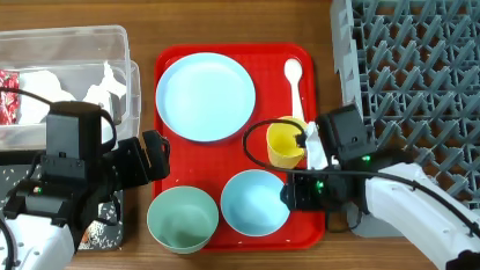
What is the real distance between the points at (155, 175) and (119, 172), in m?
0.056
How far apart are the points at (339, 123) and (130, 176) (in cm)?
28.7
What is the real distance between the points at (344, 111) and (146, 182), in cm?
27.8
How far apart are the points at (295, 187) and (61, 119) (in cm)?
36.5
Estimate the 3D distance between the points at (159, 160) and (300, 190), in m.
0.222
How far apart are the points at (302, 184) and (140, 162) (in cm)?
25.0
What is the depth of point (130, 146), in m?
0.695
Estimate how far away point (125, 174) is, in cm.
69.9
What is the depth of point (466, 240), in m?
0.482
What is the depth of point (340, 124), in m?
0.694
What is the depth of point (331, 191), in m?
0.749
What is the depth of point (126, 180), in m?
0.711
